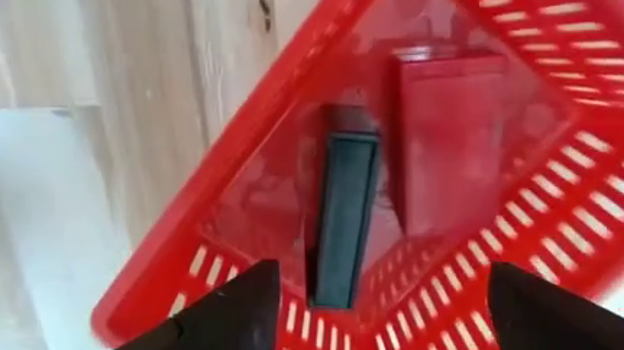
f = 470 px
If you listed the objects in the order a Hebrew reader scans a line, which comes first, the red block at (x=448, y=141) or the black bar?
Answer: the red block
If paper is unrolled rightward across the image from beyond both, which of the black bar or the red block at (x=448, y=141) vanishes under it second?
Answer: the red block
